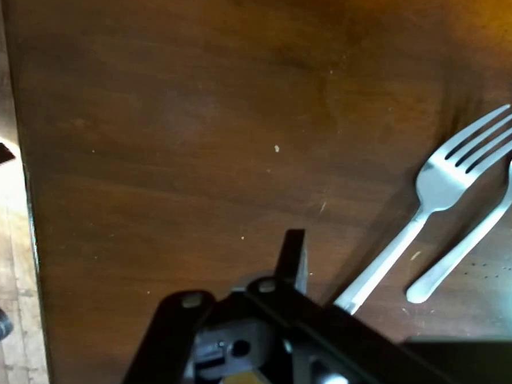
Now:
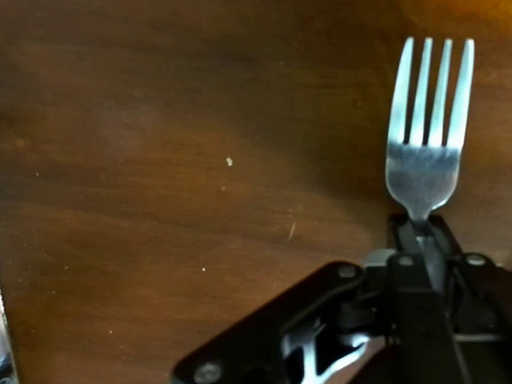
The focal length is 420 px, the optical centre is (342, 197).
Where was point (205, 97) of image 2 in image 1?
[262, 94]
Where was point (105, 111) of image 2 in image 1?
[169, 100]
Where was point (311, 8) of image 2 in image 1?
[361, 30]
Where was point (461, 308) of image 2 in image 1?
on the gripper
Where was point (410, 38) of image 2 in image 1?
[436, 62]
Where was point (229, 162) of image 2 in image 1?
[277, 149]
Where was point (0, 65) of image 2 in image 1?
[70, 52]
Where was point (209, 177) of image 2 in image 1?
[256, 160]
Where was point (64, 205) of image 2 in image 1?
[116, 180]
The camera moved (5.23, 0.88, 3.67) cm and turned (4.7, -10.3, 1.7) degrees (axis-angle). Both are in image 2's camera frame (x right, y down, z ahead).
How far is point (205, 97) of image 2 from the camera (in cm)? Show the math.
Same point in image 1: (262, 94)
Lens distortion: small
Without the rotation = (262, 94) rotated by (-4.7, 10.3, -1.7) degrees = (337, 133)
Parallax in x = 337 - 205 = 132 px
Pixels from centre = 337 - 342 = -5 px
Depth = (focal length · move right - pixels from centre · move ahead) / parallax = (420 · 5.23 - (-5) · 3.67) / 132 = (2196.6 - (-18.35)) / 132 = 2214.95 / 132 = 16.8 cm
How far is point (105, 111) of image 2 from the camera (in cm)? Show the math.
Same point in image 1: (169, 100)
Lens distortion: small
Without the rotation = (169, 100) rotated by (-4.7, 10.3, -1.7) degrees = (252, 144)
Parallax in x = 252 - 105 = 147 px
Pixels from centre = 252 - 342 = -90 px
Depth = (focal length · move right - pixels from centre · move ahead) / parallax = (420 · 5.23 - (-90) · 3.67) / 147 = (2196.6 - (-330.3)) / 147 = 2526.9 / 147 = 17.2 cm
